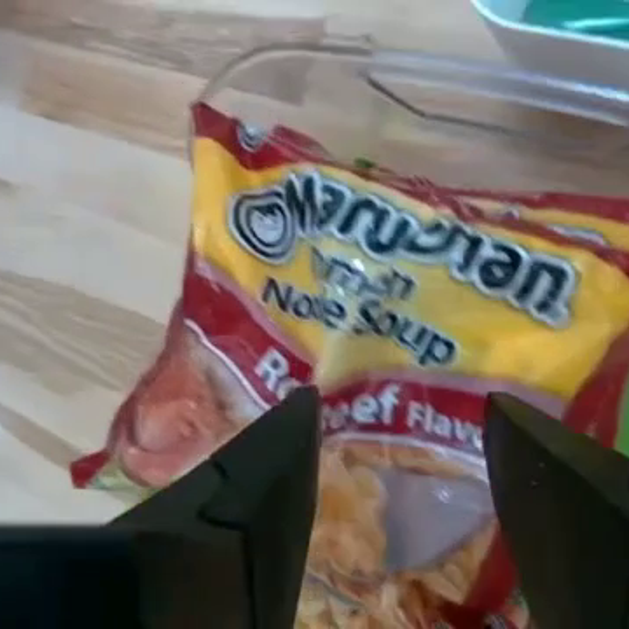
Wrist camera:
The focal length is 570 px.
Fingertips: closer than 0.4in to the top ramen packet at (402,360)? Reply YES or NO. Answer: NO
